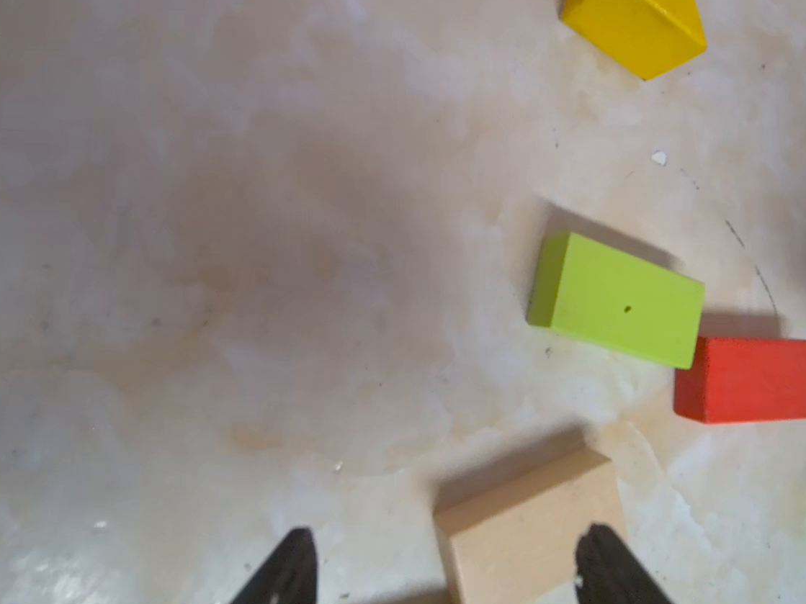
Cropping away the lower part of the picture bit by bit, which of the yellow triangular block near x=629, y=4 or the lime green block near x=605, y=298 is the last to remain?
the yellow triangular block
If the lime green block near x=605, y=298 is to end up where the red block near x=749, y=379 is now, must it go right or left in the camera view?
right
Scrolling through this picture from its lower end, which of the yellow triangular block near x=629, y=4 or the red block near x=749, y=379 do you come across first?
the red block
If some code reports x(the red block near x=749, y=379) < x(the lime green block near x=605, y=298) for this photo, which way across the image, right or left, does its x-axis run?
left
